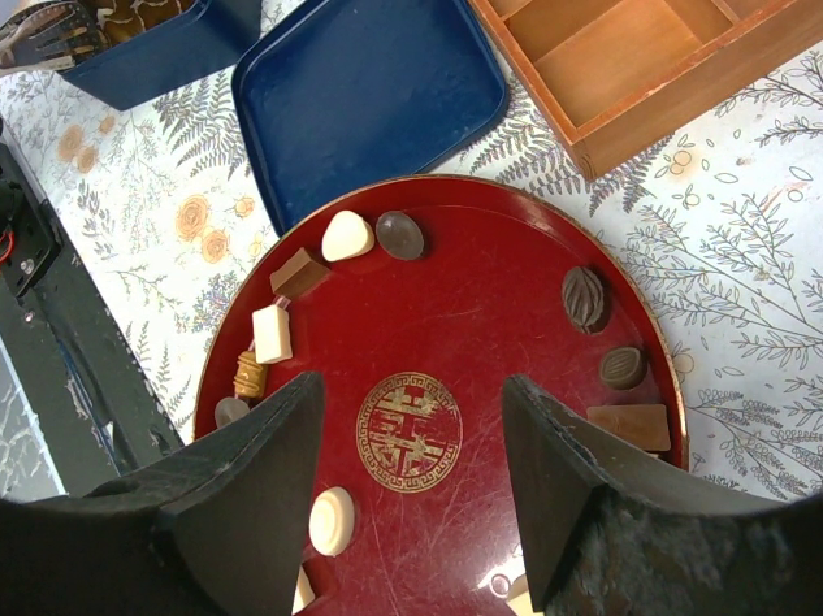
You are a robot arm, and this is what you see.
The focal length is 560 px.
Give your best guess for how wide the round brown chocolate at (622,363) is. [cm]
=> About 2.1 cm
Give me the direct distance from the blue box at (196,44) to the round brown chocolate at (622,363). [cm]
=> About 40.1 cm
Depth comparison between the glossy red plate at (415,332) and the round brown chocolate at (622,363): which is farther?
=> The glossy red plate
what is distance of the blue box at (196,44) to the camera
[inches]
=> About 17.4 in
